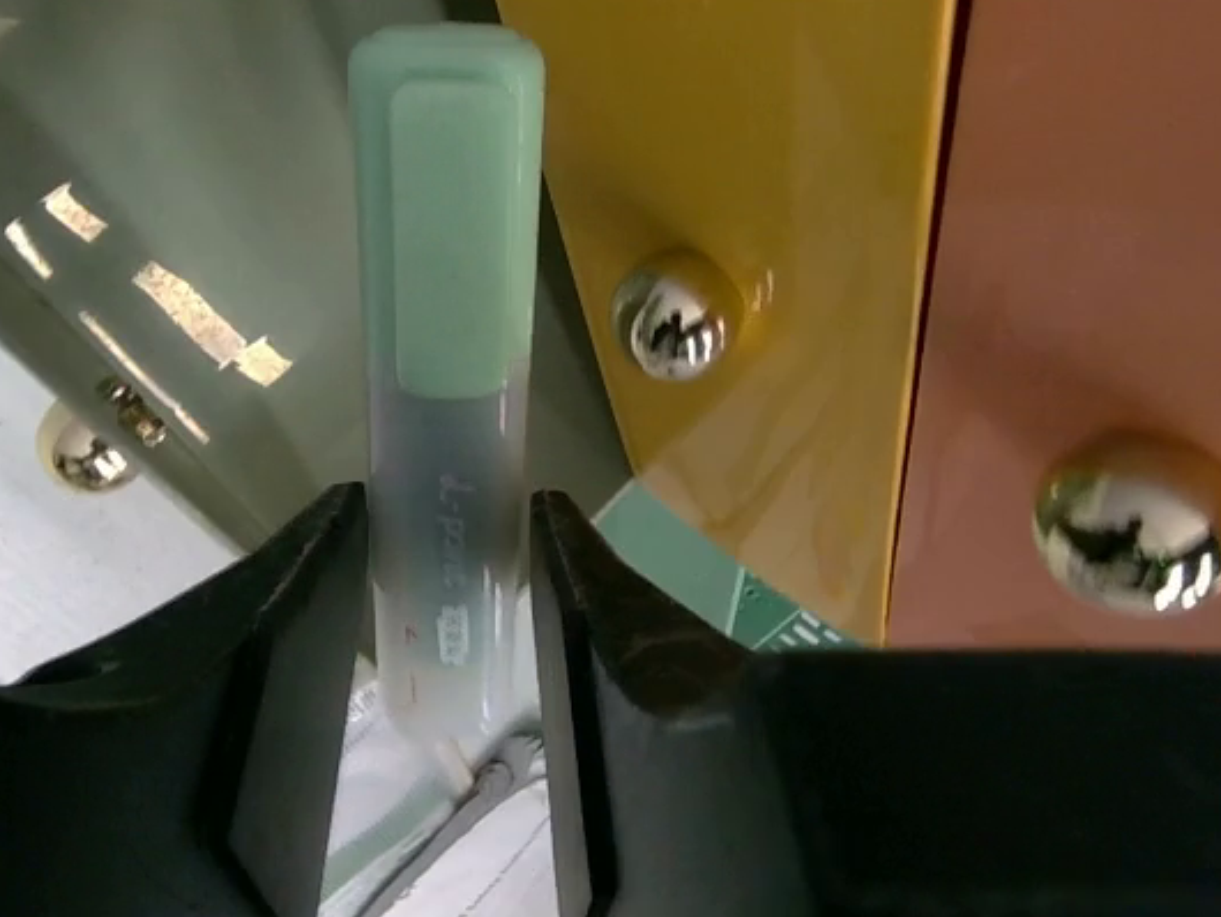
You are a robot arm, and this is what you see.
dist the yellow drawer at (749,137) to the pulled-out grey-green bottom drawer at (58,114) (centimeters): 15.0
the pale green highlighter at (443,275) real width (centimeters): 2.2
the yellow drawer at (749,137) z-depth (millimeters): 126
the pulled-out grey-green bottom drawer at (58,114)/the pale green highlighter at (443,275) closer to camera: pale green highlighter
